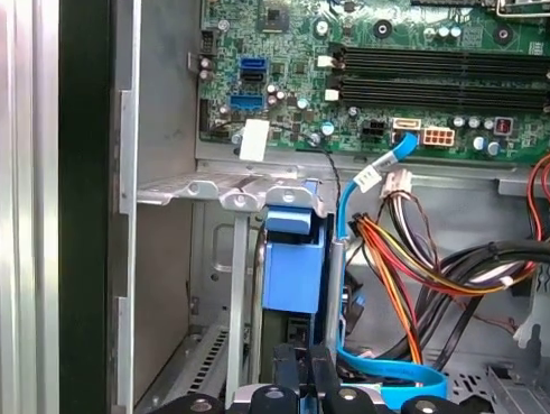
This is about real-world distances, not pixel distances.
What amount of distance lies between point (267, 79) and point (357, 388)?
22.2 cm

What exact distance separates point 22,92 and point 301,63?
218 mm

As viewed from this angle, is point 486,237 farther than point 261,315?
Yes

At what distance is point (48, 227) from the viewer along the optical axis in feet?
1.151

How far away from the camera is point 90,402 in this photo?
0.168 metres

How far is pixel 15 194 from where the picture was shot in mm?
350

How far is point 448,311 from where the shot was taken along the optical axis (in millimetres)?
319

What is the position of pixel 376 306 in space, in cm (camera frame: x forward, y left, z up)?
(32.5, -7.4, -7.2)

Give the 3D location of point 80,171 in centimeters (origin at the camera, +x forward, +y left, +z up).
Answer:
(15.5, 6.9, 1.3)

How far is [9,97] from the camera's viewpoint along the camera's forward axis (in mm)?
337

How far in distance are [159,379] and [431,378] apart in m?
0.150

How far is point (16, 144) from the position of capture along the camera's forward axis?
0.343 meters

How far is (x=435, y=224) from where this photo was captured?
0.308 m

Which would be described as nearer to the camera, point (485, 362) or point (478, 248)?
point (478, 248)

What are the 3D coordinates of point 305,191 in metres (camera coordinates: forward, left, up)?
(0.162, -0.011, 0.006)

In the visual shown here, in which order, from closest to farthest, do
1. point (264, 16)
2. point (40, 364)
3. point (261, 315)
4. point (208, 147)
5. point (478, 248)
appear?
point (261, 315) → point (478, 248) → point (264, 16) → point (208, 147) → point (40, 364)

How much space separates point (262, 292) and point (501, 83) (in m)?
0.211

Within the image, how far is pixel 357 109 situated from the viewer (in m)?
0.288

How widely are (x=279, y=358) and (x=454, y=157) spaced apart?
0.199 meters

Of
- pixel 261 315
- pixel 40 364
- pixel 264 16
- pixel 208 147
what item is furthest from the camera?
pixel 40 364

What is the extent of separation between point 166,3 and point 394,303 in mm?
209

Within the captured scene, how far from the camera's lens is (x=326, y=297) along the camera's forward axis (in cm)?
18.1
